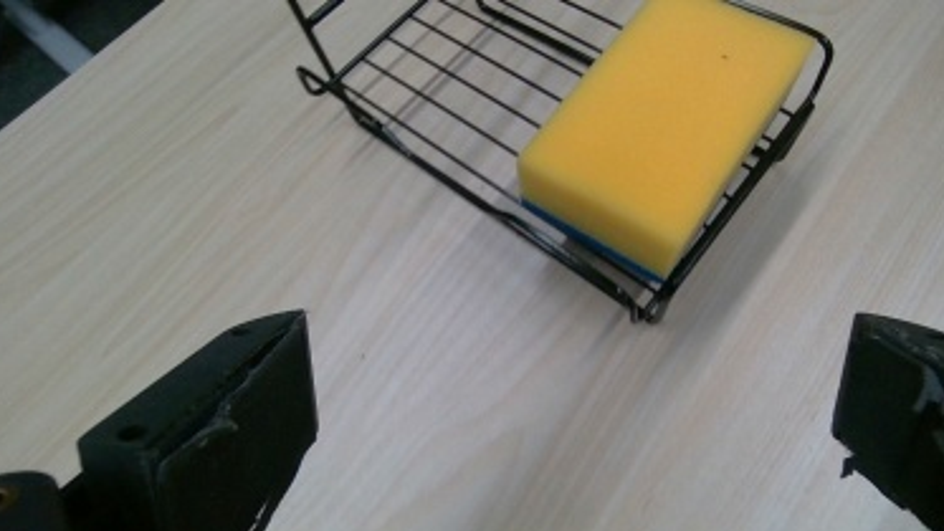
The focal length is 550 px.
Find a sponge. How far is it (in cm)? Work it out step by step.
Pixel: (664, 120)
Edges: (591, 69), (740, 165)
Apparent size = √((740 − 591)² + (165 − 69)²) = 177 px
True size ≈ 7.0 cm
Depth = focal length × true size ÷ apparent size = 550 × 7.0 ÷ 177 = 21.8 cm
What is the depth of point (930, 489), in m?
0.07
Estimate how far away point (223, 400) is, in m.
0.07
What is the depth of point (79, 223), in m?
0.30
